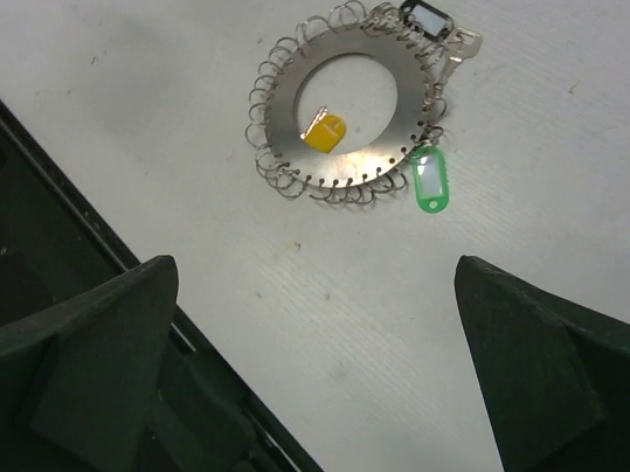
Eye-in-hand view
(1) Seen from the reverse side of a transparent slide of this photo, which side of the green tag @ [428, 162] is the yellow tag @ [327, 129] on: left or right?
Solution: right
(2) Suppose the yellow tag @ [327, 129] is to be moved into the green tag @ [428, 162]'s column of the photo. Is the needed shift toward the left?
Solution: no
